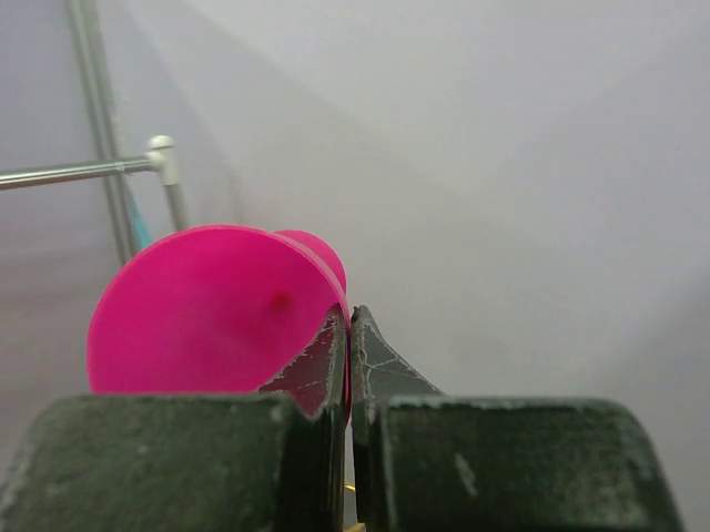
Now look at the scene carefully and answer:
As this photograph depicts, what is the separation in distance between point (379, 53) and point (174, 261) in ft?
1.442

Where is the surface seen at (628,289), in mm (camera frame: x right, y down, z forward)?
(287, 23, 450)

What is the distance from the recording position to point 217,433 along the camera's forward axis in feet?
0.107

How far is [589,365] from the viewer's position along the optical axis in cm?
49.1

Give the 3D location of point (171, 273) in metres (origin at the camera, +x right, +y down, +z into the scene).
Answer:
(-0.061, 0.002, 0.144)

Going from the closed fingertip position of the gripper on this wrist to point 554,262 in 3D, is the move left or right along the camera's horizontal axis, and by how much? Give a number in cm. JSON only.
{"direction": "right", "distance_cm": 22.1}

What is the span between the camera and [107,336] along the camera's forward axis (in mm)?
133

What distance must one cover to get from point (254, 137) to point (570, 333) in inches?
19.33

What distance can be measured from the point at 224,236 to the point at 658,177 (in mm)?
438

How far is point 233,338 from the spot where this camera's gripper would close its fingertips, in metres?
0.053

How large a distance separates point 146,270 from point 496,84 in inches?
16.73

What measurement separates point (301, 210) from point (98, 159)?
17.68 inches

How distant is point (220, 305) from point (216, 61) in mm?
575

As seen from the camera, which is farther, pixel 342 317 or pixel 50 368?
pixel 50 368

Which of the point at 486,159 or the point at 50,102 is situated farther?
the point at 50,102

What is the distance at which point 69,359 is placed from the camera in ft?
2.591

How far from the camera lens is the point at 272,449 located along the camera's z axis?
32 mm

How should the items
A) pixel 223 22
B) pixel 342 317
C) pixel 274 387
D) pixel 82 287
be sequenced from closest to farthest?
1. pixel 274 387
2. pixel 342 317
3. pixel 223 22
4. pixel 82 287

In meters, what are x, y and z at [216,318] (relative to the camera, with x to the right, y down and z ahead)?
(-0.053, 0.020, 0.166)

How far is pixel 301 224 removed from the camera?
62.9cm

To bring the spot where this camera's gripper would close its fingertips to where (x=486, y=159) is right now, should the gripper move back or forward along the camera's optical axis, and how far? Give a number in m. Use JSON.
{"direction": "forward", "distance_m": 0.326}

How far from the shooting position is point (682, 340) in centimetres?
44.2

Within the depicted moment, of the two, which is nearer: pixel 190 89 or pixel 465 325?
pixel 465 325

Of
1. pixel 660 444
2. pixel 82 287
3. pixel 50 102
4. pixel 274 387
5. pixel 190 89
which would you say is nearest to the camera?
pixel 274 387

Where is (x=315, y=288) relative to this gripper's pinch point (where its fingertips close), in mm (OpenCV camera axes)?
(-13, -9, 18)

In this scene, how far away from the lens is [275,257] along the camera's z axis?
15.7 centimetres

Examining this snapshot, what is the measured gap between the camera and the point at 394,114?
509 millimetres
